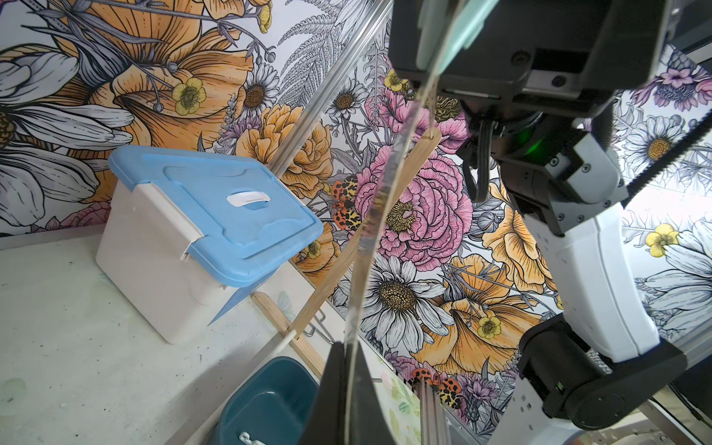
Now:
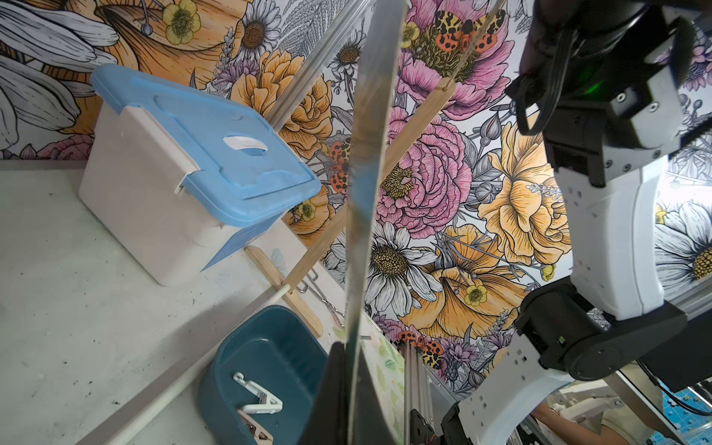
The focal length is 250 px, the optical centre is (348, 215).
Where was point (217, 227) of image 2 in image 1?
[220, 288]
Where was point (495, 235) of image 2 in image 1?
[502, 264]
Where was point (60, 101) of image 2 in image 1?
[82, 176]
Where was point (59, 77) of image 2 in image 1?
[82, 157]
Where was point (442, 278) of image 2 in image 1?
[452, 311]
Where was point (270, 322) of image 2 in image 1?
[276, 375]
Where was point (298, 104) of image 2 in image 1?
[300, 148]
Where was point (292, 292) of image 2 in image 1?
[299, 337]
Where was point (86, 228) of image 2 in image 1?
[101, 293]
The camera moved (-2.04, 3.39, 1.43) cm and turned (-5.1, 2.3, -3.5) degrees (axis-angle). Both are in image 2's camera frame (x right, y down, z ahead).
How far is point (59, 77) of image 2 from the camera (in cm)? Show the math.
Same point in image 1: (82, 157)
Lens distortion: small, but non-square pixels can throw off triangulation
Depth by eye ≈ 32.0 cm
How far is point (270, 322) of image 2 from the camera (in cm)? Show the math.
Same point in image 1: (276, 375)
Lens distortion: small, but non-square pixels can throw off triangulation
Depth by eye ≈ 39.6 cm
